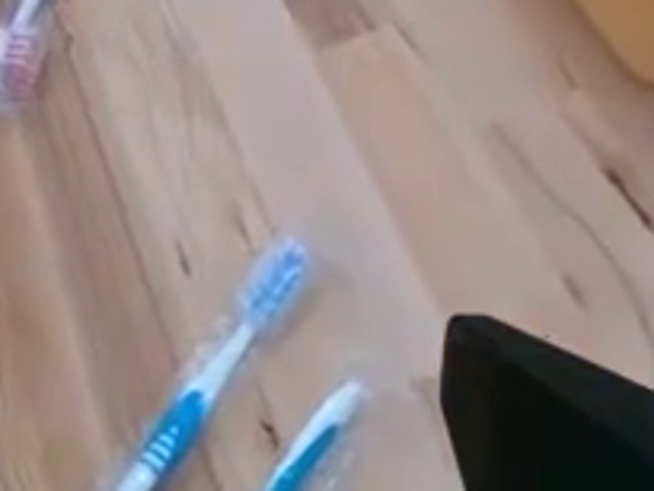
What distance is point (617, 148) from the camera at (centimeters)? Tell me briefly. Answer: 42.2 cm or so.
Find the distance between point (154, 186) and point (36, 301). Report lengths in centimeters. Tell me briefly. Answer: Approximately 6.9 cm.
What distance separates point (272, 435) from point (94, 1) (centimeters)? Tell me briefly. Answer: Estimated: 22.6 cm.
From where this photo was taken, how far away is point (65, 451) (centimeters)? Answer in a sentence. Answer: It's about 38.6 cm away.
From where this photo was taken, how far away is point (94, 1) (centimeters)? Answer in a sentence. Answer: It's 47.9 cm away.
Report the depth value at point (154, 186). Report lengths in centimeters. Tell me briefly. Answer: 43.2 cm, roughly.
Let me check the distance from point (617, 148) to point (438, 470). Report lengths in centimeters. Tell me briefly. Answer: About 14.1 cm.
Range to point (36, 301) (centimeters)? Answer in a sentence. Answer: That's 41.3 cm.
